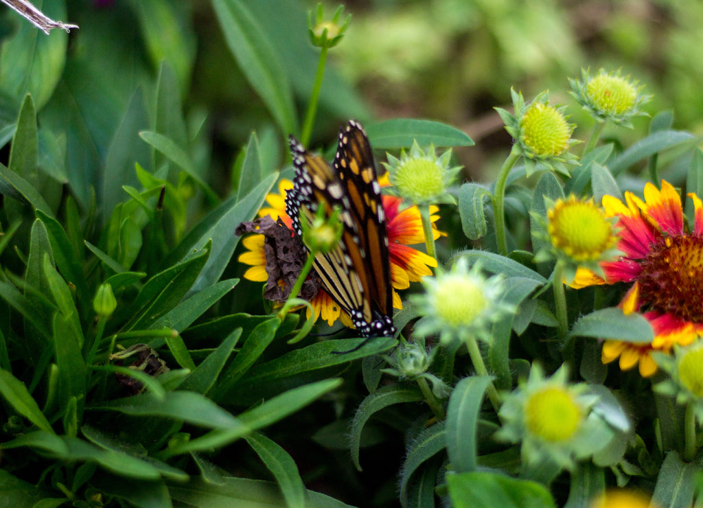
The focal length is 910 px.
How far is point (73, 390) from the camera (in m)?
0.22
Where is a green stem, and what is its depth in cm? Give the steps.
Pixel: (501, 203)
Endpoints: (498, 252), (511, 152)
Apparent size = √((511 − 498)² + (252 − 152)²) = 101 px
Real size ≈ 2.7 cm
Depth = focal length × real size / apparent size = 910 × 2.7 / 101 = 24.3 cm
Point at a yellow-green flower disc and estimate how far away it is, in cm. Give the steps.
Pixel: (580, 229)
Endpoints: (552, 208), (607, 249)
Apparent size = √((607 − 552)² + (249 − 208)²) = 69 px
Real size ≈ 1.5 cm
Depth = focal length × real size / apparent size = 910 × 1.5 / 69 = 19.8 cm
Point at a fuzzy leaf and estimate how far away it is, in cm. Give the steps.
Pixel: (414, 132)
Endpoints: (366, 132), (470, 138)
Apparent size = √((470 − 366)² + (138 − 132)²) = 104 px
Real size ≈ 3.3 cm
Depth = focal length × real size / apparent size = 910 × 3.3 / 104 = 28.9 cm
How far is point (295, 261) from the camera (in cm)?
23.9
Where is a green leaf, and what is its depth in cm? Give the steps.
Pixel: (257, 418)
Endpoints: (163, 456), (341, 380)
Apparent size = √((341 − 163)² + (456 − 380)²) = 194 px
Real size ≈ 4.3 cm
Depth = focal length × real size / apparent size = 910 × 4.3 / 194 = 20.2 cm
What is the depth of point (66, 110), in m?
0.33
